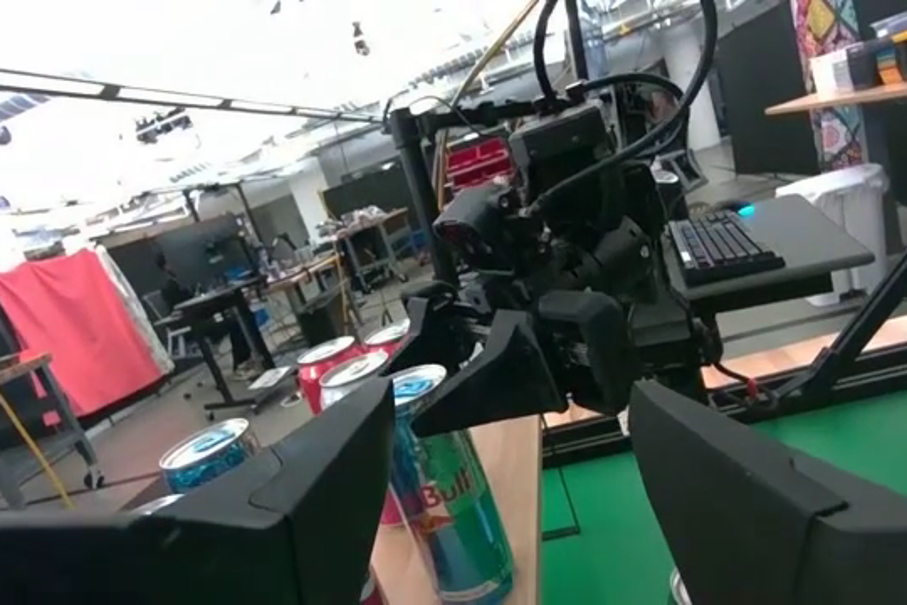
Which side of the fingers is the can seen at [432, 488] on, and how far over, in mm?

Estimate: 27 millimetres to the left.

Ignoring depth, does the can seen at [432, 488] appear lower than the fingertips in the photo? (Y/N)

Y.

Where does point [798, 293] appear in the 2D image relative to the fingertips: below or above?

Point [798, 293] appears above the fingertips in the 2D image.

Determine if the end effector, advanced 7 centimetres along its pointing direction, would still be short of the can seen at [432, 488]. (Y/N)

Y

